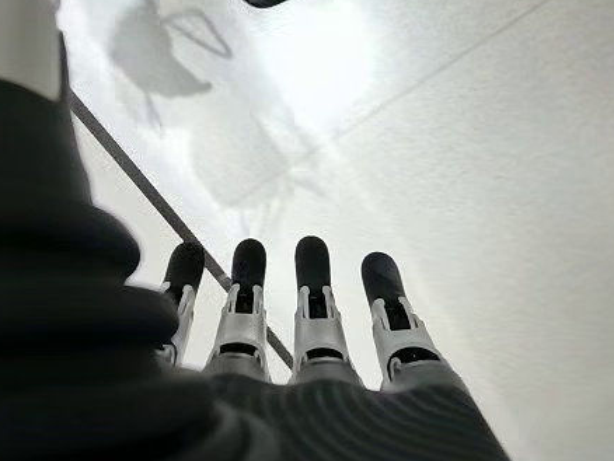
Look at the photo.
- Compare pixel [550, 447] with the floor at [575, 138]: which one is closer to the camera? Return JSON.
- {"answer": "floor at [575, 138]"}
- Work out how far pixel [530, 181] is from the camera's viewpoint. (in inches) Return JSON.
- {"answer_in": 27.2}
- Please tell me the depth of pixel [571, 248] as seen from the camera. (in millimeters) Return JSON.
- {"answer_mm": 742}
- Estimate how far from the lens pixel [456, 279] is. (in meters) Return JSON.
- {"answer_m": 0.737}
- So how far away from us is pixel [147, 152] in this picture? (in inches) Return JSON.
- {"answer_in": 23.0}
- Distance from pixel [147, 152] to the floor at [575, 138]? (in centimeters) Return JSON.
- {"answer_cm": 61.5}
